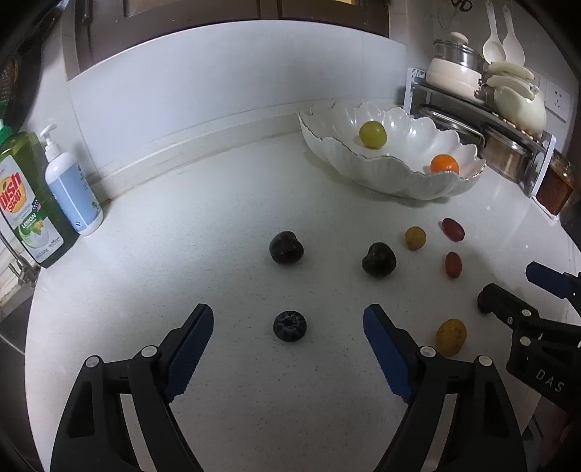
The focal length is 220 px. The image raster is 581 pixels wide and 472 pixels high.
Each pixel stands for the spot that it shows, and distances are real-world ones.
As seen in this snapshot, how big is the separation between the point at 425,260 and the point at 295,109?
0.37 meters

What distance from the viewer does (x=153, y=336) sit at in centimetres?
14.7

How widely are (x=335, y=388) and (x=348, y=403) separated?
0.01 metres

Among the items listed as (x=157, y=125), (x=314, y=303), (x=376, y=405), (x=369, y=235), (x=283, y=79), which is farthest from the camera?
(x=283, y=79)

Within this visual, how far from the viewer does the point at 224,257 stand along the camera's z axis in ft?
0.66

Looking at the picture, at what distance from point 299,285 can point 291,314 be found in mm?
34

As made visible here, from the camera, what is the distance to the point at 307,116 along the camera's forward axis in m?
0.30

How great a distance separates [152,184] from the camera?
31.7cm

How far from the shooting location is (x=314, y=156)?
0.33 m

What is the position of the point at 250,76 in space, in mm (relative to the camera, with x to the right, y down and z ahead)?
(-66, -301, 307)

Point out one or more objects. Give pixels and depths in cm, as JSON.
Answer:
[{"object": "white speckled counter", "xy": [181, 225], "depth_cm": 23.6}, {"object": "dark round berry", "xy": [289, 326], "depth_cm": 14.1}]

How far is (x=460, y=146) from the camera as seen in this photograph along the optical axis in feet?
0.85

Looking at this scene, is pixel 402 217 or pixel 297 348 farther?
pixel 402 217

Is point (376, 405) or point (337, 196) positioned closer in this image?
point (376, 405)

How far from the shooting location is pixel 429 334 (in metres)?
0.14

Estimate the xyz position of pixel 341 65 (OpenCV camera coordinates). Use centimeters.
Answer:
(11.7, -39.2, 35.8)

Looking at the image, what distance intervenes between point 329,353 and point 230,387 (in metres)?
0.07

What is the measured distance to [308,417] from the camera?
108 millimetres
